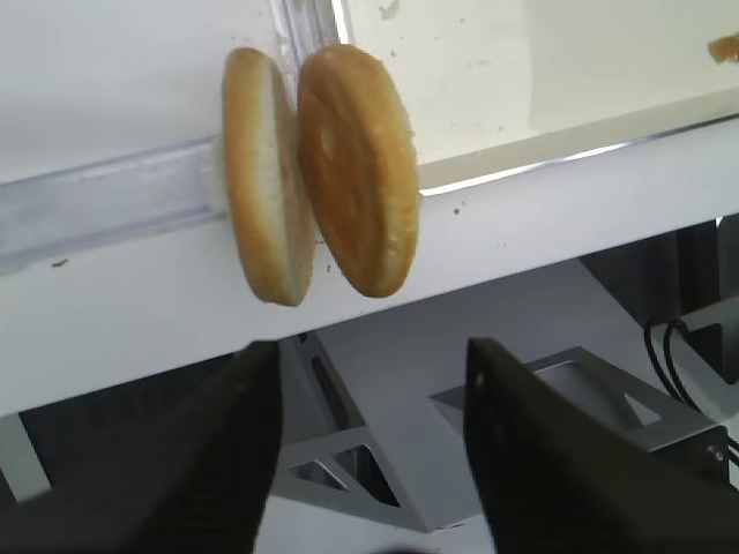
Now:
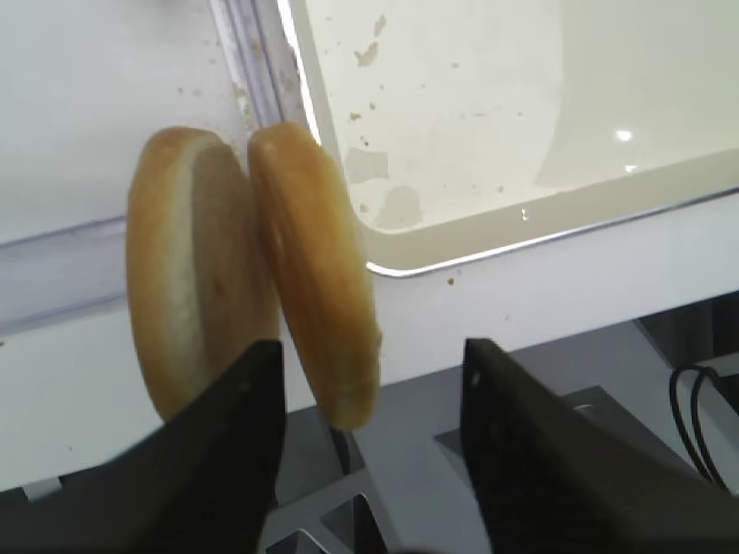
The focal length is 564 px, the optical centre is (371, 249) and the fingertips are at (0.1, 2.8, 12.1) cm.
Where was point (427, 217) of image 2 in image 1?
[439, 152]
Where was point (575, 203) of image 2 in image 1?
[562, 139]
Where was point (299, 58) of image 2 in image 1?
[338, 6]
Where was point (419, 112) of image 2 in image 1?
[432, 60]
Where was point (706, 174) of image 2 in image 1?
[668, 113]
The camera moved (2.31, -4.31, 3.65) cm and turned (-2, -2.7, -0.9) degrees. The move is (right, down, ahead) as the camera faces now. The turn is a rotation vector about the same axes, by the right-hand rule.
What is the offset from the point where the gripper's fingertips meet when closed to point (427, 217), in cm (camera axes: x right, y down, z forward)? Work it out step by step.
Same point in image 1: (439, 152)
Lens distortion: small
With the camera's turn undone = (439, 152) rotated by (2, 2.7, 0.9) degrees = (468, 132)
Disparity in y = 132 − 217 = -85 px
Pixels from centre = 132 − 249 = -117 px
Depth = (focal length × move down − pixels from centre × move ahead) / disparity = (564 × (-4.31) − (-117) × 3.65) / (-85) = (-2430.84 − (-427.05)) / (-85) = -2003.79 / (-85) = 23.6 cm
Right of the camera = (x − centre x) × depth / focal length = (427 − 371) × 23.6 / 564 = 2.3 cm
Down from the camera = (y − centre y) × depth / focal length = (217 − 249) × 23.6 / 564 = -1.3 cm
From the fingertips = (right, down, depth) − fingertips = (2.3, -1.3, 23.6) − (0.1, 2.8, 12.1) = (2.2, -4.1, 11.5) cm
Between the fingers? no
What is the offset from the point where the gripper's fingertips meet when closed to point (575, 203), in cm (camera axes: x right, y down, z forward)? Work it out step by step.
Same point in image 1: (562, 139)
Lens distortion: small
With the camera's turn undone = (562, 139) rotated by (2, 2.7, 0.9) degrees = (596, 120)
Disparity in y = 120 − 203 = -83 px
Pixels from centre = 120 − 249 = -129 px
Depth = (focal length × move down − pixels from centre × move ahead) / disparity = (564 × (-4.31) − (-129) × 3.65) / (-83) = (-2430.84 − (-470.85)) / (-83) = -1959.99 / (-83) = 23.6 cm
Right of the camera = (x − centre x) × depth / focal length = (575 − 371) × 23.6 / 564 = 8.5 cm
Down from the camera = (y − centre y) × depth / focal length = (203 − 249) × 23.6 / 564 = -1.9 cm
From the fingertips = (right, down, depth) − fingertips = (8.5, -1.9, 23.6) − (0.1, 2.8, 12.1) = (8.4, -4.7, 11.5) cm
Between the fingers? no
